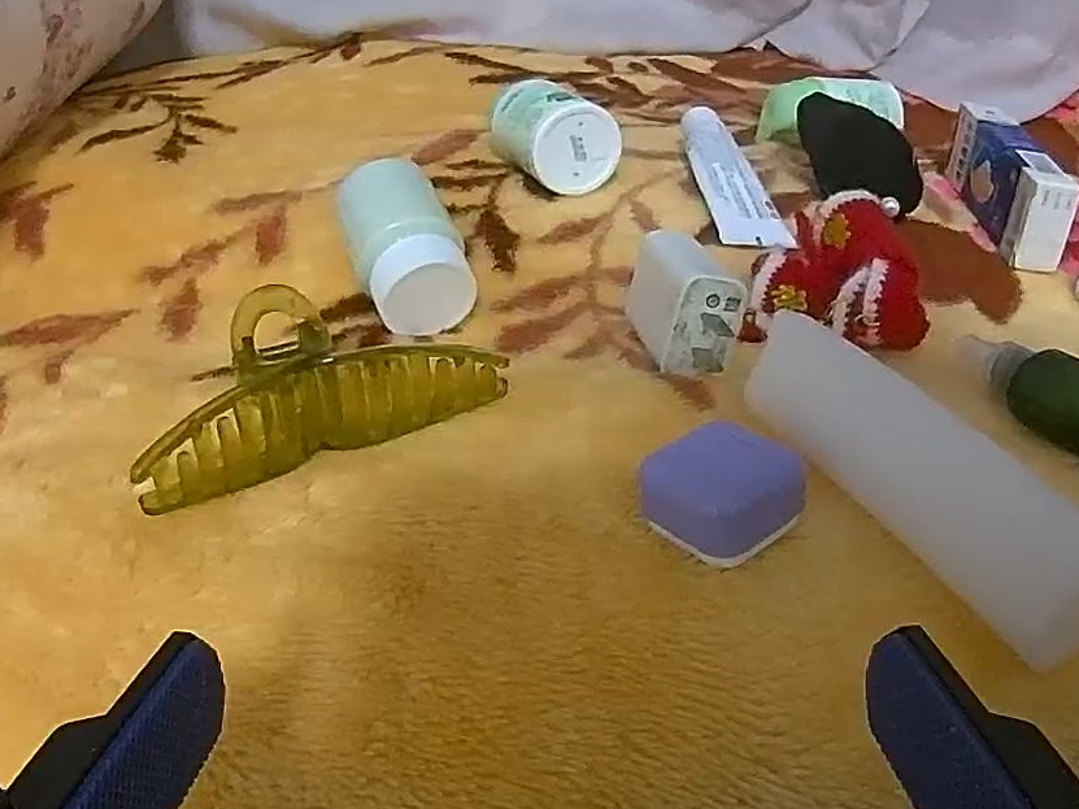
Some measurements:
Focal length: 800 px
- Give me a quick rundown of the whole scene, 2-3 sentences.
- Assorted household items are scattered on a fuzzy yellow blanket with a brown and red leaf pattern. There's a translucent olive hair claw clip on the left, pale green bottles and a white tube toward the back, and a charger, a purple case, a red knitted item, a long whitish cylinder and small boxes toward the right. Two dark gripper fingers show at the bottom corners.
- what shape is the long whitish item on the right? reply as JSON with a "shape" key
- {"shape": "cylinder"}
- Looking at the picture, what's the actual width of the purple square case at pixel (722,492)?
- 0.036 metres
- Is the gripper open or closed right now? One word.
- Open
